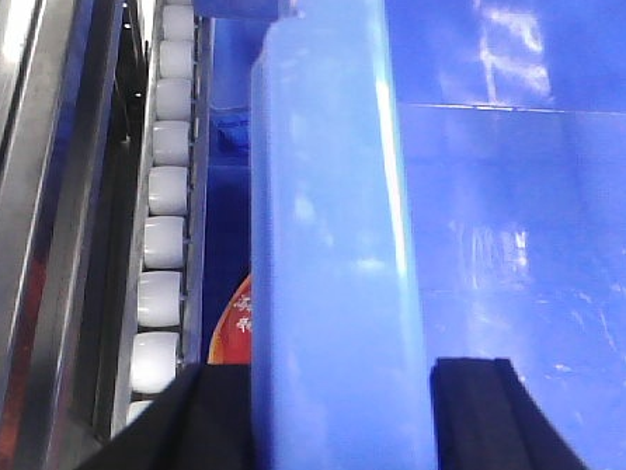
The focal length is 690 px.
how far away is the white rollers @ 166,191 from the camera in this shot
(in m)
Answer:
The camera sees the white rollers @ 166,191 at a depth of 0.411 metres.
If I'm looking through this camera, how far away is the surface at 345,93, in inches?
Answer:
The surface at 345,93 lies at roughly 3.8 inches from the camera.
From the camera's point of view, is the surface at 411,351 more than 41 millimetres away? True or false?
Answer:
true
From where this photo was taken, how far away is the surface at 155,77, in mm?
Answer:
In this image, the depth of the surface at 155,77 is roughly 457 millimetres.
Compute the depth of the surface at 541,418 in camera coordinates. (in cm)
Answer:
The surface at 541,418 has a depth from the camera of 9.2 centimetres.
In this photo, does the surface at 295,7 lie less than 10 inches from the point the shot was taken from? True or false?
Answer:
true
